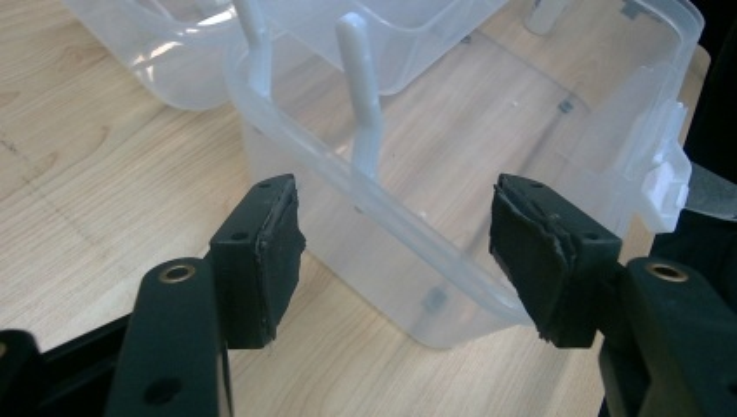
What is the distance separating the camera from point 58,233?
209mm

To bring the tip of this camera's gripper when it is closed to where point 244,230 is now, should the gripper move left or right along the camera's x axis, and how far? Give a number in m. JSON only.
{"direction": "left", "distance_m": 0.036}

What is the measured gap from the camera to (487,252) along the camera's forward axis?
0.263 metres

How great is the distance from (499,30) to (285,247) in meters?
0.409

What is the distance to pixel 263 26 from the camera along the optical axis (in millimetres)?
151

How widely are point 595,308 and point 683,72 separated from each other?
0.251 metres

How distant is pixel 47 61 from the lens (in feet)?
0.865

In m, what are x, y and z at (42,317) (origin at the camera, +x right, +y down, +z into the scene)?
(-0.164, 0.055, 0.189)

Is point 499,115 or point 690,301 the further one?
point 499,115

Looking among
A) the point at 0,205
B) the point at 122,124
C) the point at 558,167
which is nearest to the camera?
the point at 0,205

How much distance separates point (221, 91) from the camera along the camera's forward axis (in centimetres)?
28.3

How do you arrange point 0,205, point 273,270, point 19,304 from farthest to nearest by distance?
point 0,205, point 19,304, point 273,270

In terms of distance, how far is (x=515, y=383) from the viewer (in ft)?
0.730

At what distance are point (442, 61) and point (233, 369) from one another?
30.9 cm

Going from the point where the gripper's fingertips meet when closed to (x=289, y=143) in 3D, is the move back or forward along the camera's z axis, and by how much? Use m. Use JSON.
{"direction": "forward", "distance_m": 0.041}

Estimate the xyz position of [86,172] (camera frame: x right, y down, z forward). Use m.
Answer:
(-0.174, -0.022, 0.230)

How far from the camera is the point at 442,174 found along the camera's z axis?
289 millimetres

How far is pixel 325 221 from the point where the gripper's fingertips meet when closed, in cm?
8.9

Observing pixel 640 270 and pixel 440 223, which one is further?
pixel 440 223

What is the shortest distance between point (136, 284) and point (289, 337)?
0.089m

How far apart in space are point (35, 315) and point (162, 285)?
0.592 feet

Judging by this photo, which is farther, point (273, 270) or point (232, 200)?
point (232, 200)

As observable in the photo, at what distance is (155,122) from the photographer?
25.7 cm

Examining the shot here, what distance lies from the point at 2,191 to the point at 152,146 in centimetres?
8.0

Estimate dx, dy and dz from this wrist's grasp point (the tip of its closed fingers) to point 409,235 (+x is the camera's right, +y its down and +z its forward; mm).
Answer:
(5, 8, 30)

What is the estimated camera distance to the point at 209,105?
0.274m

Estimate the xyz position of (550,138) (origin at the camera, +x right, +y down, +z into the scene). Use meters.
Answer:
(0.163, -0.063, 0.337)
